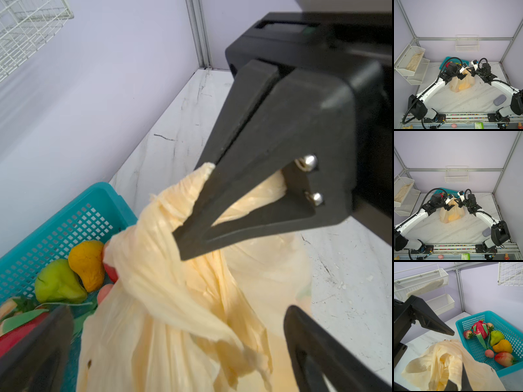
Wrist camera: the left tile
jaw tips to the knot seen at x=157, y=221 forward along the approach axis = 1 cm.
